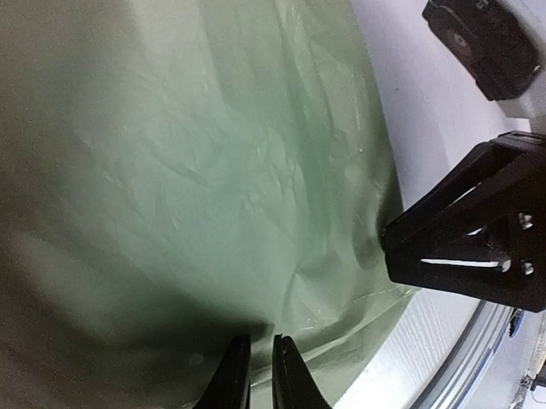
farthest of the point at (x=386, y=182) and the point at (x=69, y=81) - The point at (x=386, y=182)
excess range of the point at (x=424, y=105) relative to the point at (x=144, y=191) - 7.8 cm
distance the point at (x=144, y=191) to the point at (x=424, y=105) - 17.3 cm
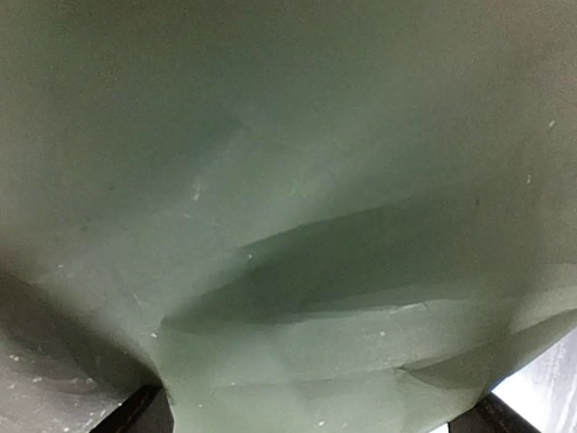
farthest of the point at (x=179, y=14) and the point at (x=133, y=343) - The point at (x=133, y=343)
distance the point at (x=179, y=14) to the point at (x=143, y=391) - 8.3 cm
